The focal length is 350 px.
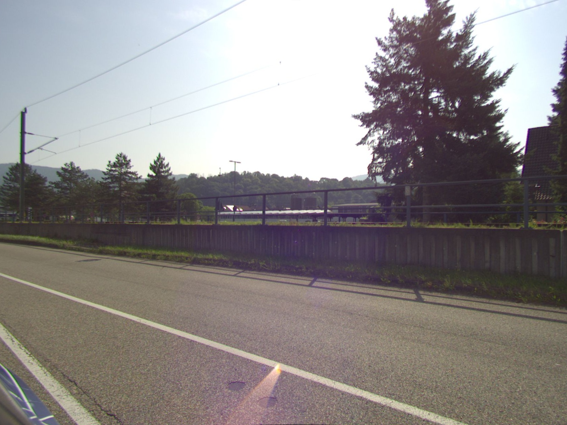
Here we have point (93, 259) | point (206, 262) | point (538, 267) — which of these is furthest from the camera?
point (93, 259)

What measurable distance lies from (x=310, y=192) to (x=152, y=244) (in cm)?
825

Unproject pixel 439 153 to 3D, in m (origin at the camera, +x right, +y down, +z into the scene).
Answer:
(10.25, -3.73, 22.67)

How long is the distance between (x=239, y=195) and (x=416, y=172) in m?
14.6

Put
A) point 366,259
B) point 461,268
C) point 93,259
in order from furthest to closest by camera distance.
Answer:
point 93,259, point 366,259, point 461,268

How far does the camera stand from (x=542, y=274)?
638 centimetres

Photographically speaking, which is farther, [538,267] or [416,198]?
[416,198]

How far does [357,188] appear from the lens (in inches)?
358

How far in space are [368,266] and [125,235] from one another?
12746 mm

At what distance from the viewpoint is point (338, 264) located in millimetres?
8739

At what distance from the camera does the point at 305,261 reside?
936cm

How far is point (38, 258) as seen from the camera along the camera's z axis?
563 inches

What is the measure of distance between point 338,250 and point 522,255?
4.09m

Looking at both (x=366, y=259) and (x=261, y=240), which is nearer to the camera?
(x=366, y=259)

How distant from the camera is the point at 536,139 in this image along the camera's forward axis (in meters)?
30.1

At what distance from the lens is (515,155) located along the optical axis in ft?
69.3

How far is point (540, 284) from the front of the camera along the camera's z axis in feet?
19.5

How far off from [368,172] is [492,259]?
20037mm

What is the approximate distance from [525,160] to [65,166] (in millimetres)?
79391

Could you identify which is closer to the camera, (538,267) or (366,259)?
(538,267)

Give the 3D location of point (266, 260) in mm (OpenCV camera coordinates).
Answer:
(-479, 1331, 10068)

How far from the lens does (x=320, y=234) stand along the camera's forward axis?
9.62m

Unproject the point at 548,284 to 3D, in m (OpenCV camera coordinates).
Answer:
(4.60, 1.21, 5.95)
